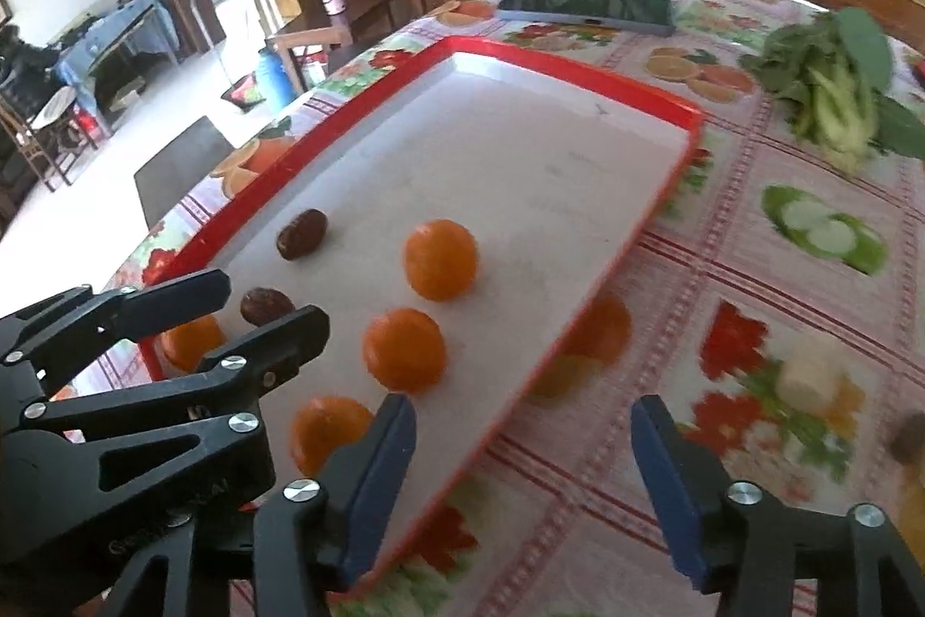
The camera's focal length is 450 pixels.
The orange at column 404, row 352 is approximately 3.2 centimeters in width.
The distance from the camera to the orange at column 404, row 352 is 16.7 centimeters.
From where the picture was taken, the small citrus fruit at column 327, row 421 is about 14.6 centimeters away.
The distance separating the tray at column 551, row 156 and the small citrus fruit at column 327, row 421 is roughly 18.5 centimeters.
